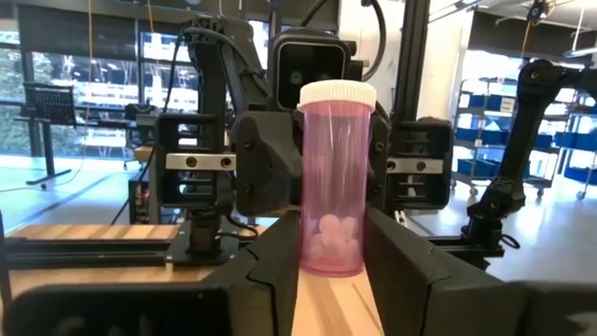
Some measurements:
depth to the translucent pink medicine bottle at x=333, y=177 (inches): 3.8
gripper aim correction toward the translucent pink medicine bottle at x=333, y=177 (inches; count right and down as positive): (+0.0, -0.8)
